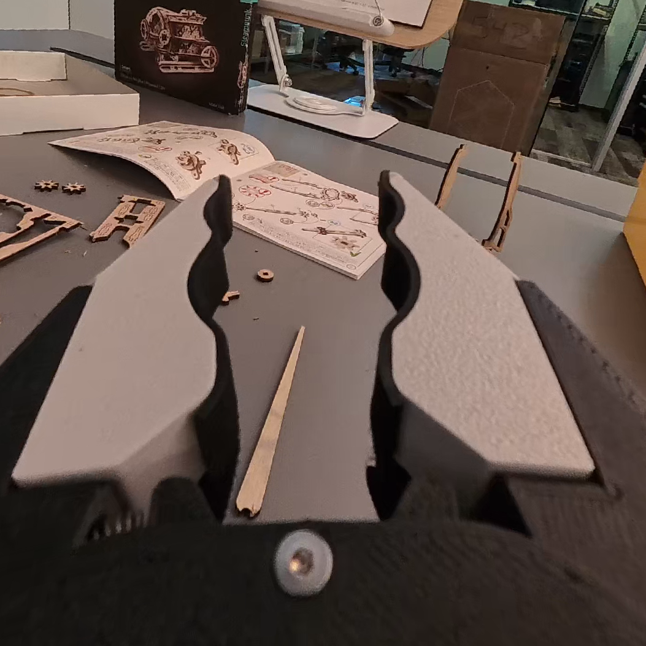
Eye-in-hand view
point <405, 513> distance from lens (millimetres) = 64
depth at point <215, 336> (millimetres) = 83
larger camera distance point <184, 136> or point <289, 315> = point <184, 136>
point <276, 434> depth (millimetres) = 210
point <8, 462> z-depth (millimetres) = 68
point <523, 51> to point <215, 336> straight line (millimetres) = 2938
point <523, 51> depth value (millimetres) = 2406
